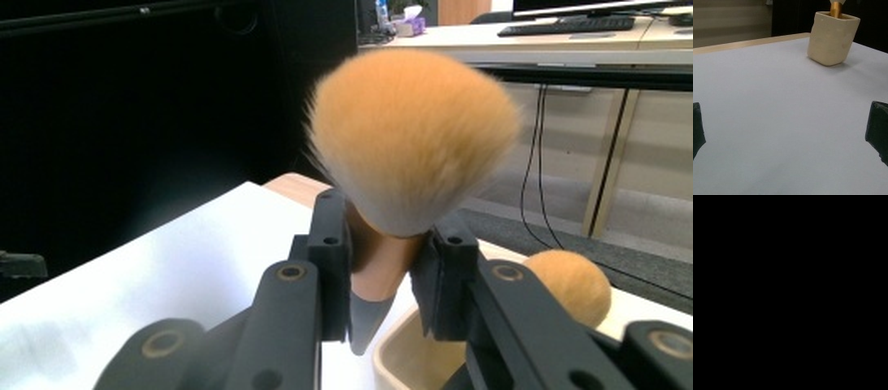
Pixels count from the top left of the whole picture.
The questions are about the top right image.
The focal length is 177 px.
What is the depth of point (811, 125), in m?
0.249
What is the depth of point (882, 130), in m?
0.081
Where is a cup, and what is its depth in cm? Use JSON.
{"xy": [832, 38], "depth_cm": 38.0}
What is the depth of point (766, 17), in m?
1.725
